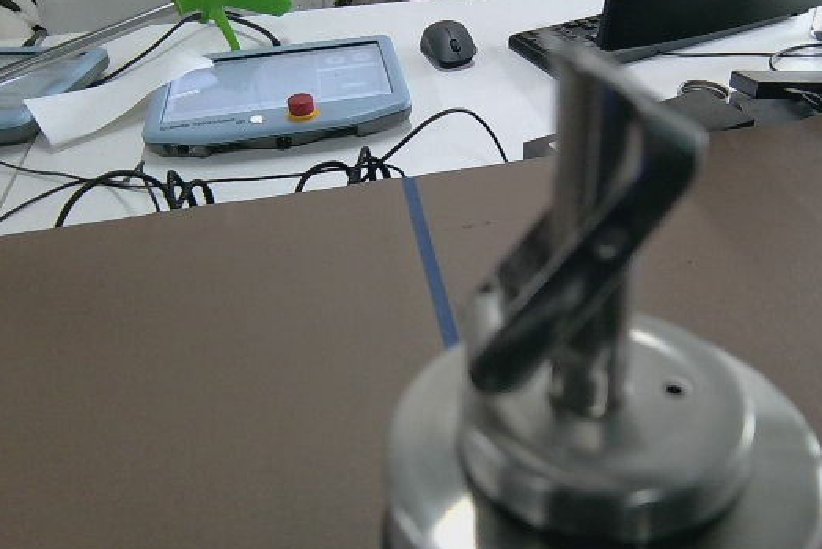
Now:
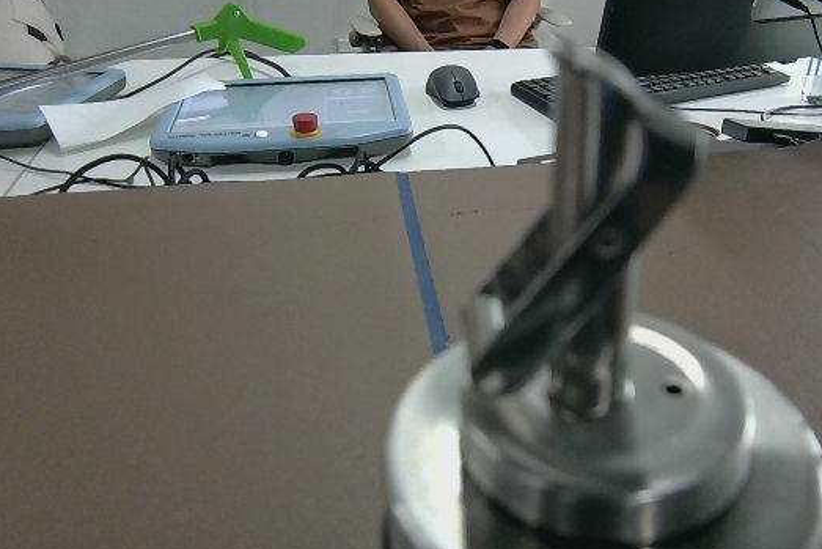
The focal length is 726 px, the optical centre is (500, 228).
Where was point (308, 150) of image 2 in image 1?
[306, 133]
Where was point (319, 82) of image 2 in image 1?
[310, 50]
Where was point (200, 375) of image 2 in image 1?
[227, 442]
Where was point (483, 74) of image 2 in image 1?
[479, 27]
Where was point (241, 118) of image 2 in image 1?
[233, 99]
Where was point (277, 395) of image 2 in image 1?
[306, 462]
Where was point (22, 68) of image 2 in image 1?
[1, 52]
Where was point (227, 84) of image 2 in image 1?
[214, 59]
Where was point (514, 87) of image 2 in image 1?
[512, 40]
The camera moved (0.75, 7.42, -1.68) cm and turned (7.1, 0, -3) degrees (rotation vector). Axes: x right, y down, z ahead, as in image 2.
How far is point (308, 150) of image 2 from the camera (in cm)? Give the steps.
In image 1: (306, 133)
Lens distortion: small
With the camera's turn undone = (306, 133) rotated by (-7.1, 0, 3) degrees = (311, 214)
Shift in y = 214 − 150 = 64 px
Pixels from centre = 214 − 228 = -14 px
Depth = (focal length × move down − pixels from centre × move ahead) / shift = (726 × 7.42 − (-14) × (-1.68)) / 64 = (5386.92 − 23.52) / 64 = 5363.4 / 64 = 83.8 cm
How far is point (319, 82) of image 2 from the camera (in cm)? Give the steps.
In image 1: (310, 50)
Lens distortion: small
With the camera's turn undone = (310, 50) rotated by (-7.1, 0, 3) degrees = (321, 134)
Shift in y = 134 − 82 = 52 px
Pixels from centre = 134 − 228 = -94 px
Depth = (focal length × move down − pixels from centre × move ahead) / shift = (726 × 7.42 − (-94) × (-1.68)) / 52 = (5386.92 − 157.92) / 52 = 5229 / 52 = 100.6 cm
